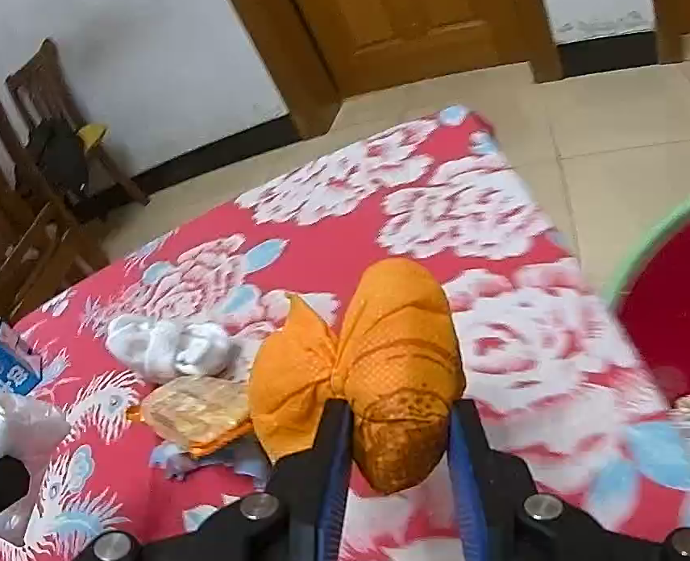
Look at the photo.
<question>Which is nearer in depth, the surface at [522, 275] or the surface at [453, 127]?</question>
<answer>The surface at [522, 275]</answer>
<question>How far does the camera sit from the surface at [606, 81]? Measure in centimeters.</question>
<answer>133.6 cm</answer>
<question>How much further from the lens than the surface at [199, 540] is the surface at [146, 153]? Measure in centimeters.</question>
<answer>199.9 cm</answer>
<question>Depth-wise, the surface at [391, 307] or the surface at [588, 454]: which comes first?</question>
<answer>The surface at [391, 307]</answer>
